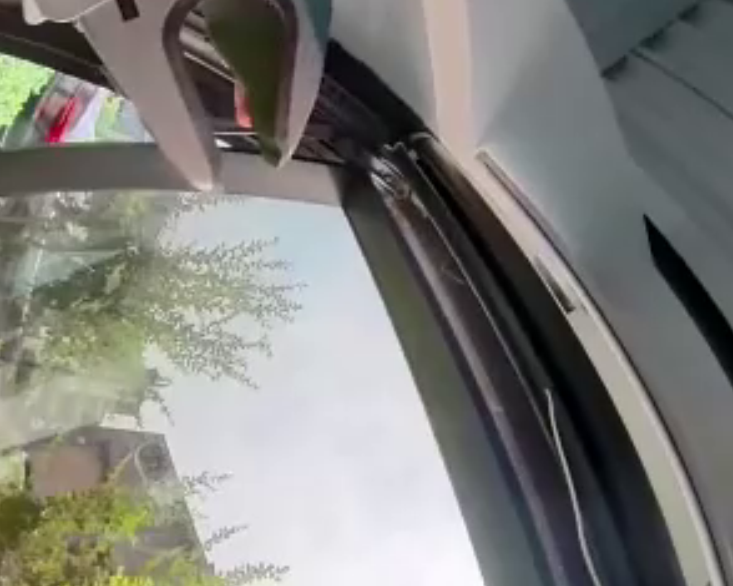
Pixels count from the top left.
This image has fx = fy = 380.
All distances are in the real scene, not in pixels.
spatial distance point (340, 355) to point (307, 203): 228 mm
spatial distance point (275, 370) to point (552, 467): 218 mm
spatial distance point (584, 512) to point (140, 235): 437 mm
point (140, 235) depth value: 342 mm
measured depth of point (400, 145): 479 mm
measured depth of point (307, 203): 475 mm
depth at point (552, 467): 233 mm
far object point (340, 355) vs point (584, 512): Point (340, 355)
